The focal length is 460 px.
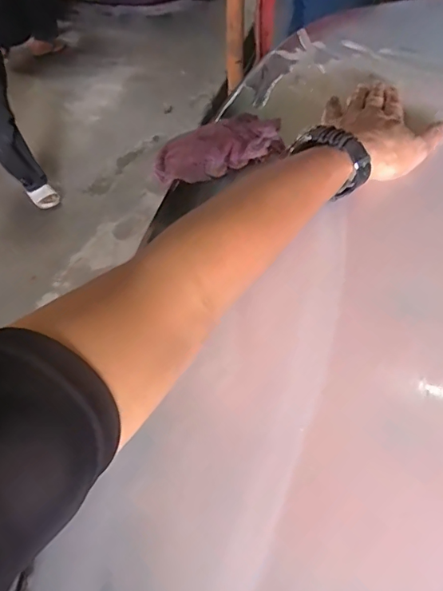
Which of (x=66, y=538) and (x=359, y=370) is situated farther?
(x=359, y=370)

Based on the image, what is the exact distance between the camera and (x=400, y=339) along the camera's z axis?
326 mm

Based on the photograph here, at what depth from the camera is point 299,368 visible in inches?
12.69

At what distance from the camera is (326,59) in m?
0.590

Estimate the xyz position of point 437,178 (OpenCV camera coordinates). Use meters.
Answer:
(0.195, -0.105, 0.417)

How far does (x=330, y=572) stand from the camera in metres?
0.249

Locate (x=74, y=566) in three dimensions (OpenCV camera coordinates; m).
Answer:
(-0.085, 0.156, 0.268)

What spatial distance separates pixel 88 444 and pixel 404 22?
71.4 cm

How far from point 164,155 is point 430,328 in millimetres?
305

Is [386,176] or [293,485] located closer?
[293,485]

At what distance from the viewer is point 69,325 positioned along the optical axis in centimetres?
20.7

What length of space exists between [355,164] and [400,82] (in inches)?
9.86

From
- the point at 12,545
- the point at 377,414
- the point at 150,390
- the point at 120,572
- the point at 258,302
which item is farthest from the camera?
the point at 258,302

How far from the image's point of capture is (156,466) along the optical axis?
0.965 ft

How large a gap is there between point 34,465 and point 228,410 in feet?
0.510

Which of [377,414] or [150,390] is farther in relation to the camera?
[377,414]

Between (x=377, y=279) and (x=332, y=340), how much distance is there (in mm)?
69

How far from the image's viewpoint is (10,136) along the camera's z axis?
2080mm

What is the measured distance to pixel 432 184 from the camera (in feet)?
1.356

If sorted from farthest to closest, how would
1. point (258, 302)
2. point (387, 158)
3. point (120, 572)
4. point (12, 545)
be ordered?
point (387, 158) > point (258, 302) > point (120, 572) > point (12, 545)

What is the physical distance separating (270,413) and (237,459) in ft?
0.120

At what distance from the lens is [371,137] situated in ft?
1.298

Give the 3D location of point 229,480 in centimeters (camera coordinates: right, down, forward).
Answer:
(0.5, 11.4, 28.6)
